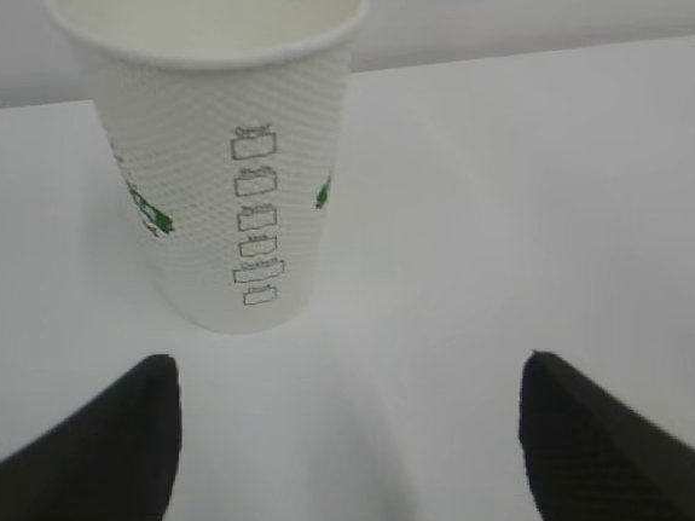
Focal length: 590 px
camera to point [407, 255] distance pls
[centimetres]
26.1 centimetres

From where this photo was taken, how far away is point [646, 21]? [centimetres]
45.4 centimetres

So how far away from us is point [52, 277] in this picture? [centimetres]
23.9 centimetres

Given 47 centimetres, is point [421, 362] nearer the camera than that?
Yes

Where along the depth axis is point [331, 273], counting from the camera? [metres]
0.251 metres

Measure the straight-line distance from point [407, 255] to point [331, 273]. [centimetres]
3.6 centimetres

